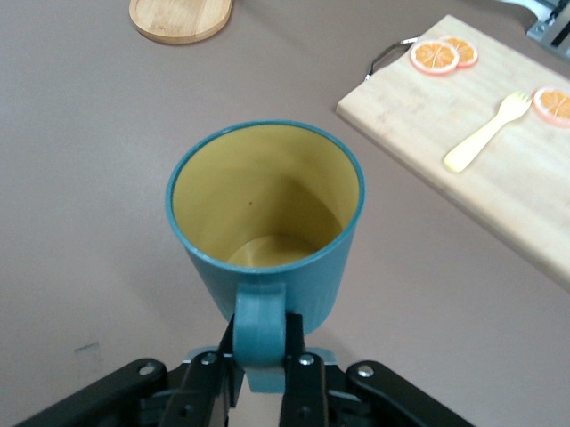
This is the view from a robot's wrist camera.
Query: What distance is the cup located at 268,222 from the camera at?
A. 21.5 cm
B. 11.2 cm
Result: A
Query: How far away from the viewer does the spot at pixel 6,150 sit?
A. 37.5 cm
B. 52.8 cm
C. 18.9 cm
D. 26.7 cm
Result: A
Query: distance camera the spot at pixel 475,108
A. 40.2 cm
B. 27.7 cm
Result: A
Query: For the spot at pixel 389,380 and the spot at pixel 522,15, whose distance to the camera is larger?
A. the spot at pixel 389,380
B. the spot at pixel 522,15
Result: B
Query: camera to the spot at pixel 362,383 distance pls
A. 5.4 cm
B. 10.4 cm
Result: B
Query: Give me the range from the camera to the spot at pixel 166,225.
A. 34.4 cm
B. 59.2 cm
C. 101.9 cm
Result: A
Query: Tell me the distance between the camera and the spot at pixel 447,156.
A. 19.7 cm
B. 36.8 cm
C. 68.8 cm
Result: B
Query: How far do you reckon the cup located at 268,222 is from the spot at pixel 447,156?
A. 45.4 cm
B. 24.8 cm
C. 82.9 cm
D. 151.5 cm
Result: B
